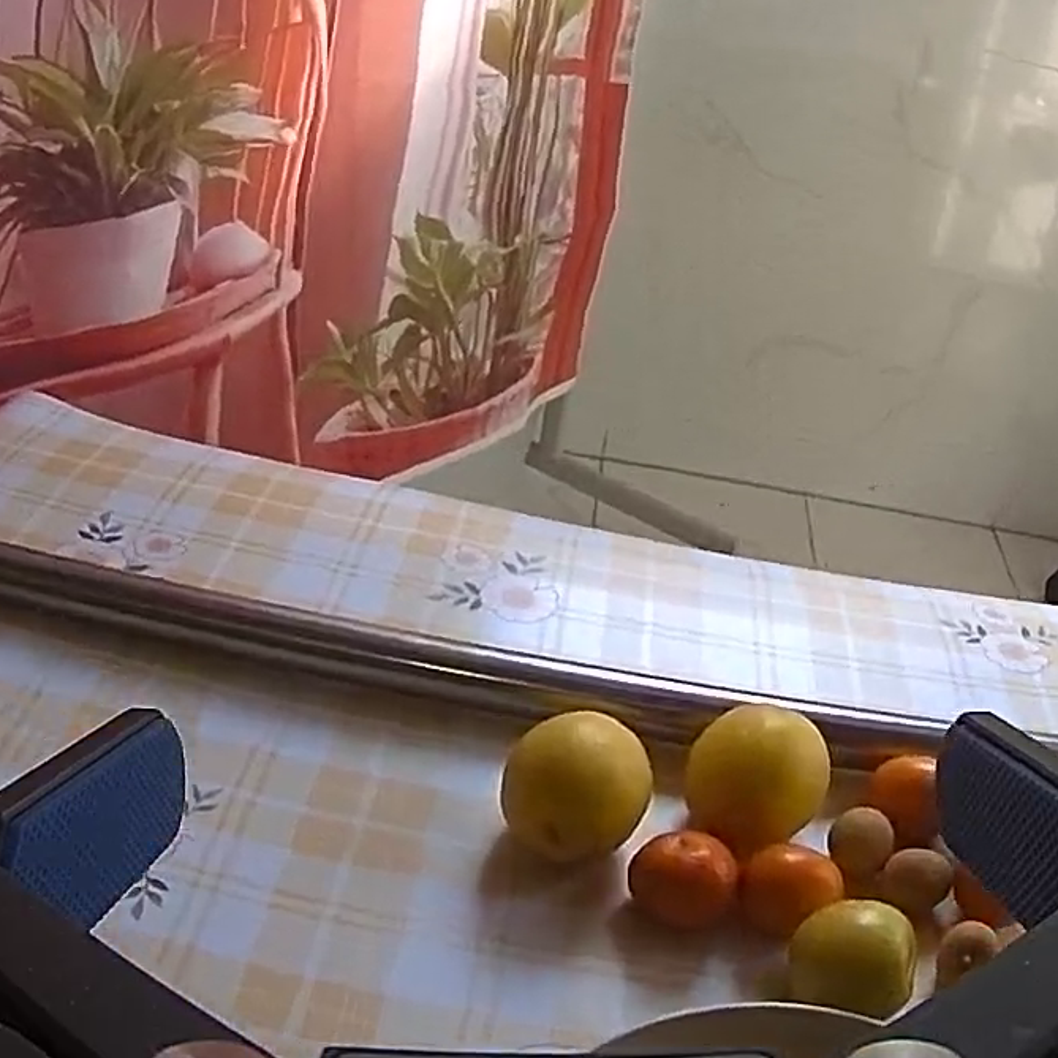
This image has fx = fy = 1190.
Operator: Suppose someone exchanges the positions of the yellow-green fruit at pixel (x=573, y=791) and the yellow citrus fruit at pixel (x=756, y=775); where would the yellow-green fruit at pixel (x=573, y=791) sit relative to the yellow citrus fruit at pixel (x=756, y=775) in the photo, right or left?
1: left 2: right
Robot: 2
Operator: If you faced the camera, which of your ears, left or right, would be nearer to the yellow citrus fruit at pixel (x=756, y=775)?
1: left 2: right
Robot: 1
